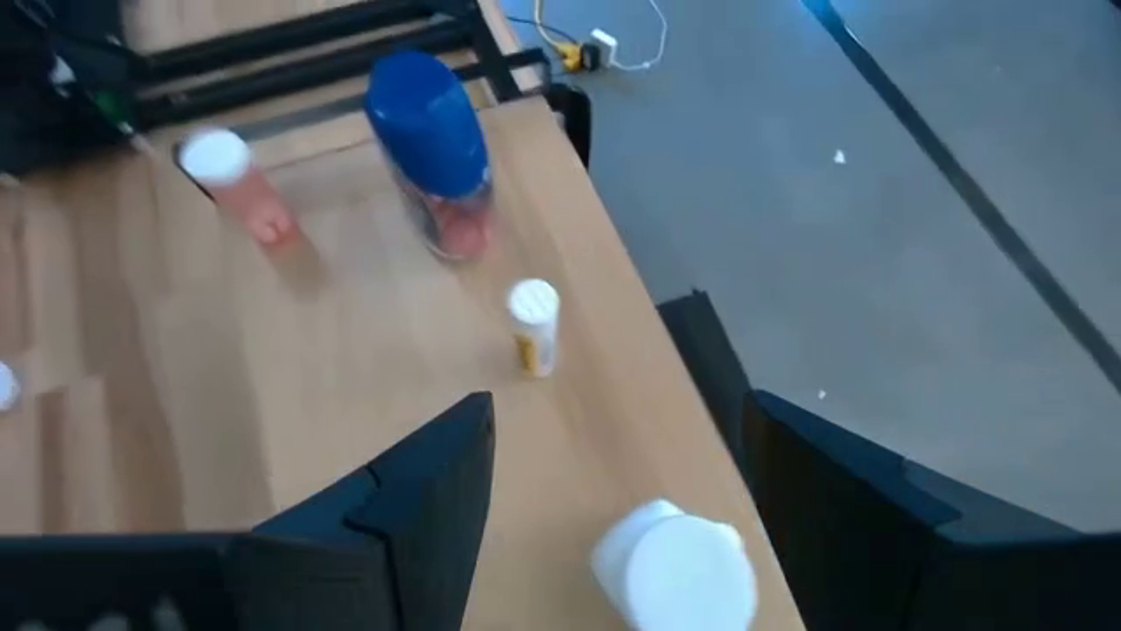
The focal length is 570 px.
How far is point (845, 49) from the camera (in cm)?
176.5
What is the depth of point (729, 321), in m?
1.38
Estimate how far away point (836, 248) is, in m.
1.48
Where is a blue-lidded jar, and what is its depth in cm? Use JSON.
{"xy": [417, 104], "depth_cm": 22.1}
